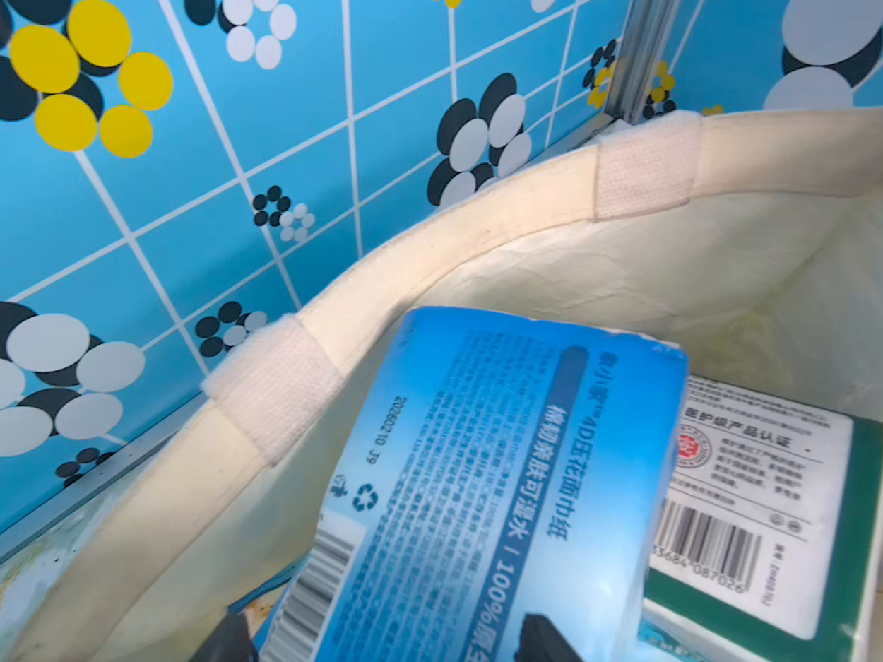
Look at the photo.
Q1. If the canvas bag at [814, 246] were pushed to the left in the image, would it end up nearer the photo's centre?
A1. Yes.

Q2. Sliding the canvas bag at [814, 246] straight sideways out of the frame, which way is the longer trip, right or left?
A2. Left.

